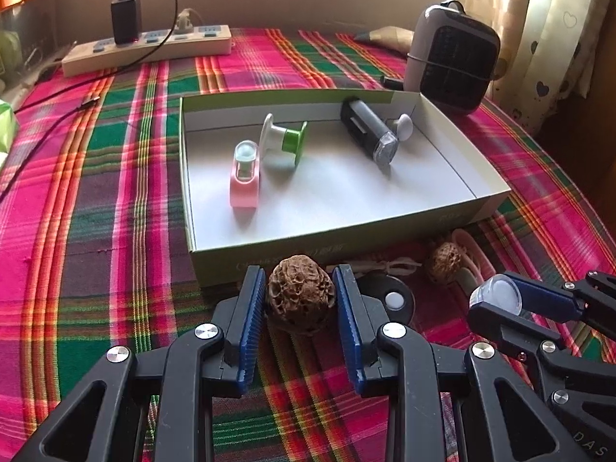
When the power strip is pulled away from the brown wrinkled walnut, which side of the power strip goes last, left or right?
Right
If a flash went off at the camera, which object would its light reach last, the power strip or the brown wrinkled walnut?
The power strip
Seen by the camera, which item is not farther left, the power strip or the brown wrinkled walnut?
The brown wrinkled walnut
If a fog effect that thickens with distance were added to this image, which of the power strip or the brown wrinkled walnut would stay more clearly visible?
The brown wrinkled walnut
